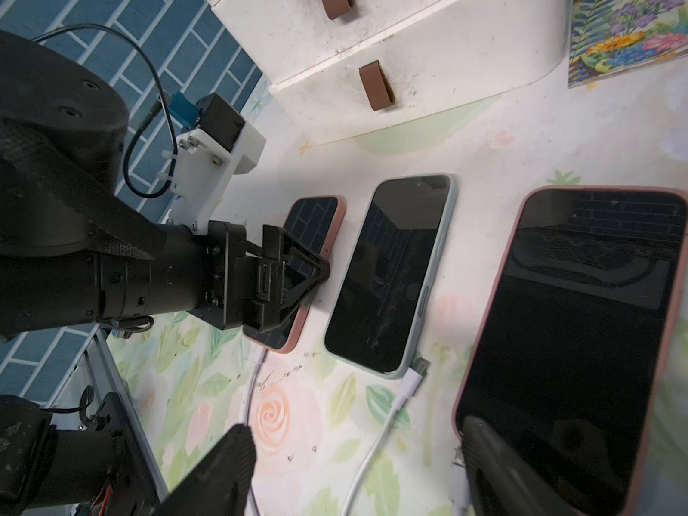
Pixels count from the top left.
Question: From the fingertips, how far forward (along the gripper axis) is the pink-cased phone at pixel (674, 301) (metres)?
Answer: Approximately 0.048m

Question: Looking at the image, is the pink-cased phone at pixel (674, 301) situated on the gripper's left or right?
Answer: Right

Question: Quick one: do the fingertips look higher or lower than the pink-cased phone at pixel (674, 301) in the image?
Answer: Lower

